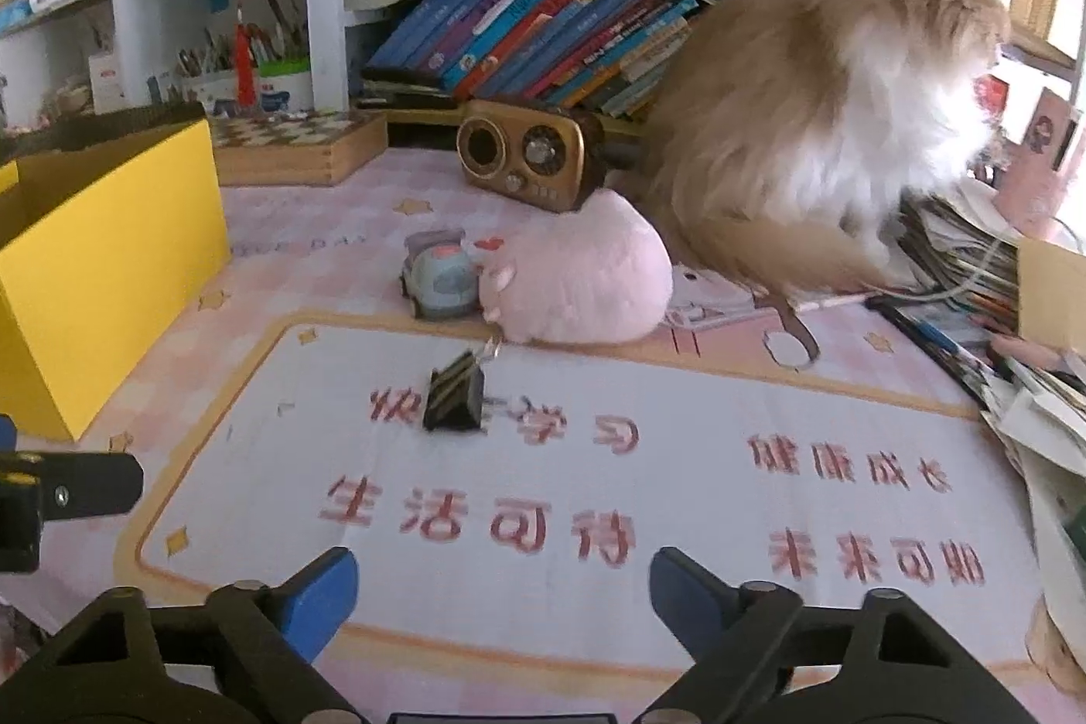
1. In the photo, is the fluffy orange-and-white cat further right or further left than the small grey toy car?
right
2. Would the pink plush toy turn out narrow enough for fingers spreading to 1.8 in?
no
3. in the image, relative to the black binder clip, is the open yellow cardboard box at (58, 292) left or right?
left
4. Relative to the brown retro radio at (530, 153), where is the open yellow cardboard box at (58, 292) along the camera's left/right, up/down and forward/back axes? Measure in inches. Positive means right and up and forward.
-10.0, -6.3, -8.7
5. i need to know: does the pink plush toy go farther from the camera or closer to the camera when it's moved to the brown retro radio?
farther
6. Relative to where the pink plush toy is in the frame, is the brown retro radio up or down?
up
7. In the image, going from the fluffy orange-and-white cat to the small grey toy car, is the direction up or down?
down
